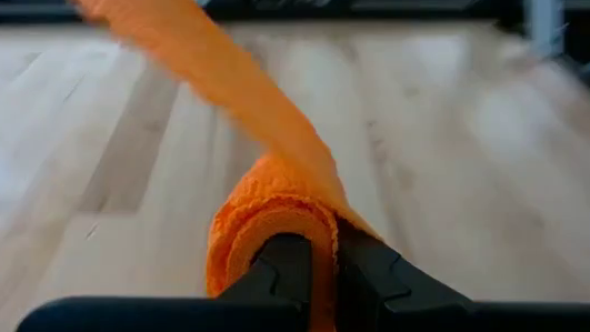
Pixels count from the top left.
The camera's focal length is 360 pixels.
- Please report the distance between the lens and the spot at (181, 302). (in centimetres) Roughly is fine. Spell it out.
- Three centimetres
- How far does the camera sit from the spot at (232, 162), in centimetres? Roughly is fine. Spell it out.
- Twenty-eight centimetres
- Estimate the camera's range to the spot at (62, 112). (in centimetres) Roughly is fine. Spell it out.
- Thirty-two centimetres
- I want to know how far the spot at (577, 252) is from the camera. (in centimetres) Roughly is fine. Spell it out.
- Twenty-three centimetres
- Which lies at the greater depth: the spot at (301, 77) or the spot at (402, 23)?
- The spot at (402, 23)
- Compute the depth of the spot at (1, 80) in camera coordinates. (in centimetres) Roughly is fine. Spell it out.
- Thirty-six centimetres
